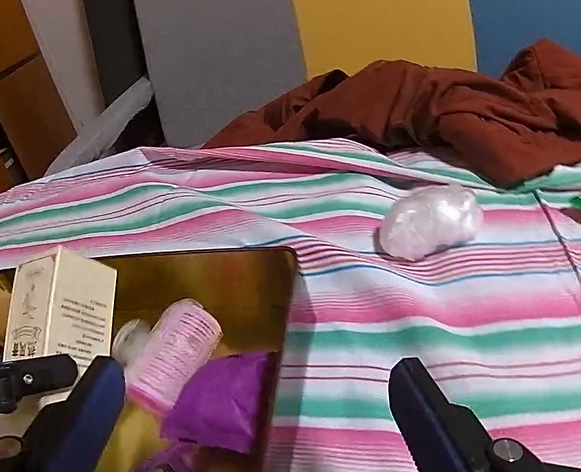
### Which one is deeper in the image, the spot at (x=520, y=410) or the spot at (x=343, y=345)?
The spot at (x=343, y=345)

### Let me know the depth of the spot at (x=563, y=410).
Approx. 17.3 centimetres

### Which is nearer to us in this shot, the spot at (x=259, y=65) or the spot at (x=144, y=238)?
The spot at (x=144, y=238)

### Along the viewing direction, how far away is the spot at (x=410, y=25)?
Approx. 79.2 centimetres

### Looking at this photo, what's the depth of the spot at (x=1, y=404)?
Approx. 13.3 centimetres

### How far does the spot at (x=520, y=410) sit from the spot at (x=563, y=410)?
Approx. 2.6 centimetres

